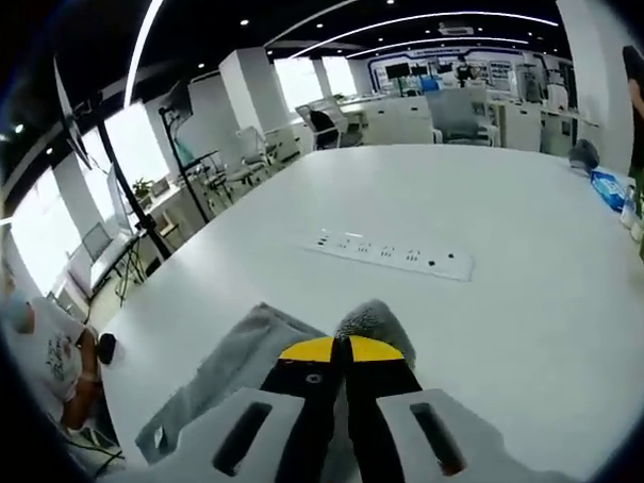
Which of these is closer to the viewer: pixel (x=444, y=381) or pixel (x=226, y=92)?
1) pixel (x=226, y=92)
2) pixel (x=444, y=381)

2

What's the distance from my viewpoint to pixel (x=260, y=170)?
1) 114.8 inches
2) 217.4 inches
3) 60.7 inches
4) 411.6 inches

1

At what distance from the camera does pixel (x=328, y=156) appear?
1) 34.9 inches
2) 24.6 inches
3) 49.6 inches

1

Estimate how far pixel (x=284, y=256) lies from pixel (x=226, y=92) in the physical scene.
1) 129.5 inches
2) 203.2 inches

2

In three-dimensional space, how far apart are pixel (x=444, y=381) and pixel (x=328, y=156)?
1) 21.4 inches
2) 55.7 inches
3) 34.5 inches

3

